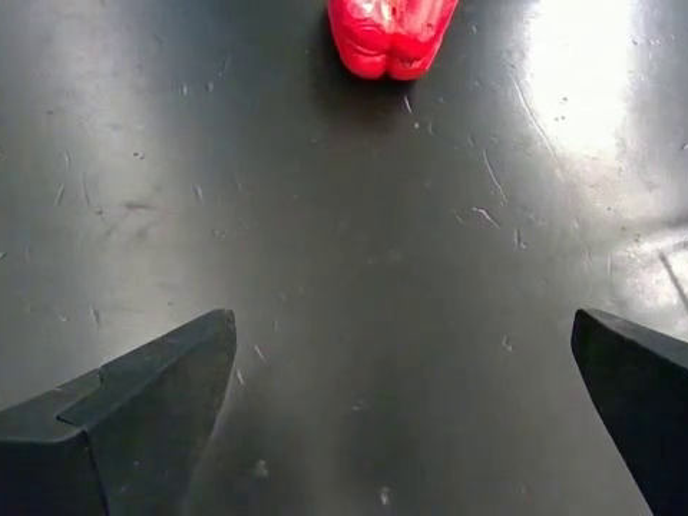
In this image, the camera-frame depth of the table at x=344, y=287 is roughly 19.2 cm.
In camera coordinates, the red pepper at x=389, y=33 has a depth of 19.6 cm.
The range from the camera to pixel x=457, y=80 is 24.4 cm.
